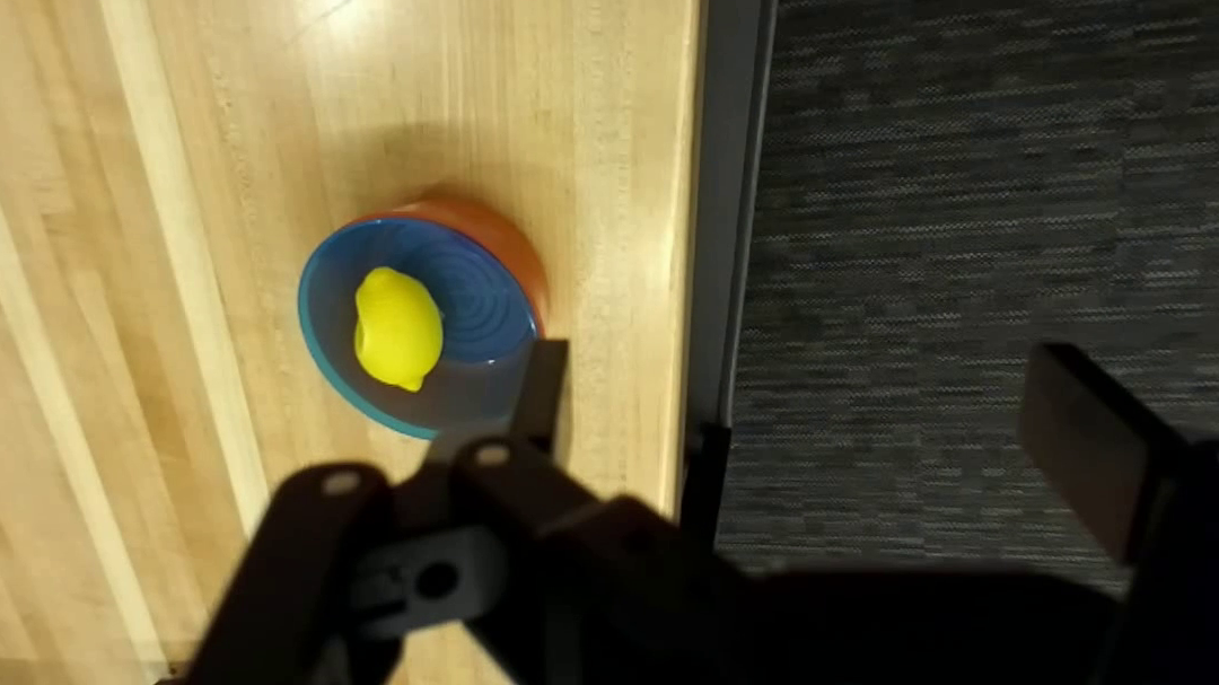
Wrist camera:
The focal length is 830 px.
> the yellow lemon at (397, 327), width
0.039 m.
> What is the distance between the camera and the blue bowl?
0.401 m.
> Tell me the distance from the camera to the yellow lemon at (397, 327).
0.377 m.
